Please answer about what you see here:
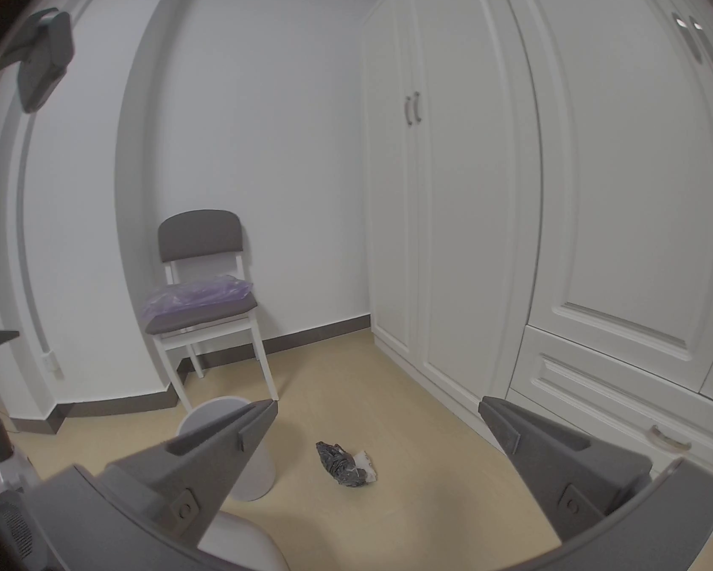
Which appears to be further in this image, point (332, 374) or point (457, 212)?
point (332, 374)

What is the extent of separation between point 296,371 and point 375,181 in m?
0.957

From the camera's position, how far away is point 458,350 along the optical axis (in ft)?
2.025

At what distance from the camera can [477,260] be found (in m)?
0.511

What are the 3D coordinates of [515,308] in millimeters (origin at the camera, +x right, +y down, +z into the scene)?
(363, 50, 427)

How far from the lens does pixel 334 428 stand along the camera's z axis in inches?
26.92

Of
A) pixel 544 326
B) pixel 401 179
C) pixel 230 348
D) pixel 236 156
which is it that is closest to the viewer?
pixel 544 326

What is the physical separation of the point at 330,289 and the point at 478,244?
90.5 cm

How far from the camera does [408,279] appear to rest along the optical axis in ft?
2.646

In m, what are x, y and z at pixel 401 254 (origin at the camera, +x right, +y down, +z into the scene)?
(0.170, -0.120, 0.818)

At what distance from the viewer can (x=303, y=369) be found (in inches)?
41.13

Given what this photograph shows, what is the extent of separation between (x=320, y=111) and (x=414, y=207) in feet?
2.778

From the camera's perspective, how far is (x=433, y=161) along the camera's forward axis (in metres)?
0.581

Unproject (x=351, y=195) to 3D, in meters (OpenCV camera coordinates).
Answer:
(-0.033, -0.510, 1.195)

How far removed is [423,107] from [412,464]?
1093 millimetres

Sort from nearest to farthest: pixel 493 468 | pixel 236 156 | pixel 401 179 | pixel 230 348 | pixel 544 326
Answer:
pixel 544 326 → pixel 493 468 → pixel 401 179 → pixel 236 156 → pixel 230 348

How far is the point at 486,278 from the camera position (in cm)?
49.4

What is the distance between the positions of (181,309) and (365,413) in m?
0.753

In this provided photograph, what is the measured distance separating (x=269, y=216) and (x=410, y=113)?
2.562 feet

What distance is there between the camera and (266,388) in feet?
2.967

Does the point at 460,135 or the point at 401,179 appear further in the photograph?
the point at 401,179

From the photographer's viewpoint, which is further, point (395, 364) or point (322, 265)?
point (322, 265)

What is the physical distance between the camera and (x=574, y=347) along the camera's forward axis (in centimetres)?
29.5
